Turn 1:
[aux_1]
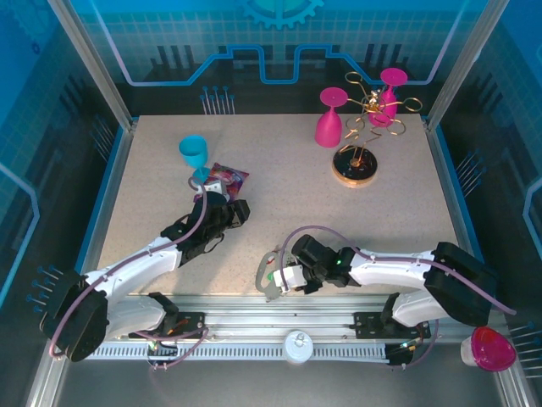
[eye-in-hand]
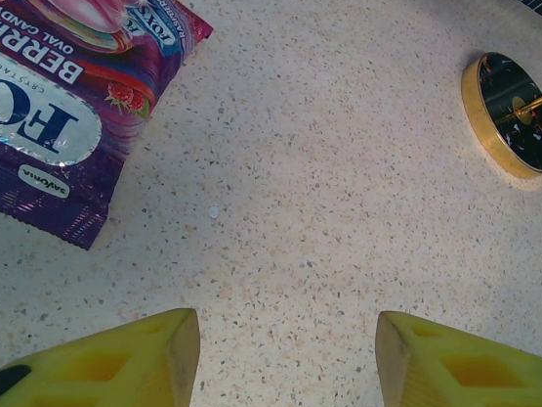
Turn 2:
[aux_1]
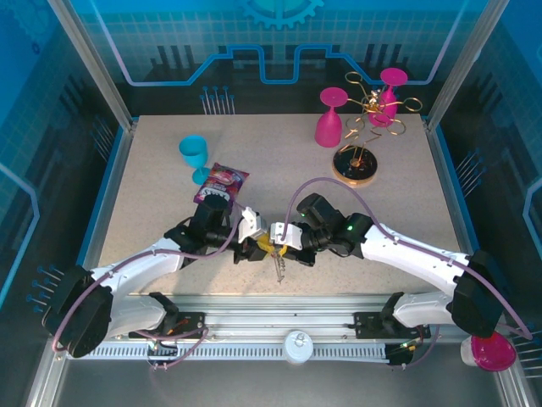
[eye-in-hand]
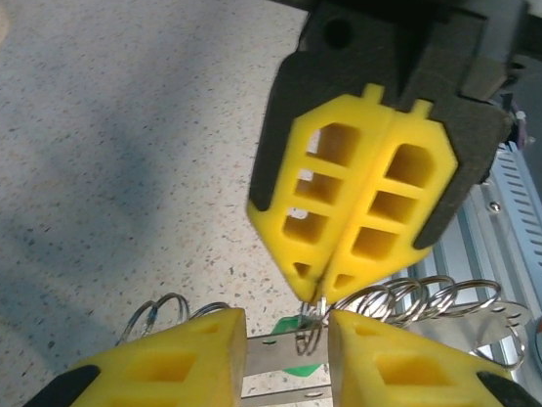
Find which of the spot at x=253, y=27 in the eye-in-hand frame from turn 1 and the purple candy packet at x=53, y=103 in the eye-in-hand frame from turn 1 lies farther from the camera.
The spot at x=253, y=27 in the eye-in-hand frame from turn 1

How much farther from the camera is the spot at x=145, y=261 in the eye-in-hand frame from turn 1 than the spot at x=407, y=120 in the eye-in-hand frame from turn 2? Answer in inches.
4.9 inches

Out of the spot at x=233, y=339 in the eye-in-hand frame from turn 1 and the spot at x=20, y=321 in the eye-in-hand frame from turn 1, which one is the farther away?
The spot at x=233, y=339 in the eye-in-hand frame from turn 1

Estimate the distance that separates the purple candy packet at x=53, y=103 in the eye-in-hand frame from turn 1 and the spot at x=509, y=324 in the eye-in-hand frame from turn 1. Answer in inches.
About 15.0 inches

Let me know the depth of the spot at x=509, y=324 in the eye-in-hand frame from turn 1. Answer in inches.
About 13.0 inches

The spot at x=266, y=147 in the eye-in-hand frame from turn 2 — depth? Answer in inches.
About 3.4 inches

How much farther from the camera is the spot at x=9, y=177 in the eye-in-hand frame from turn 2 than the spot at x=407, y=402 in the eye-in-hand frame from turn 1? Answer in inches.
8.1 inches

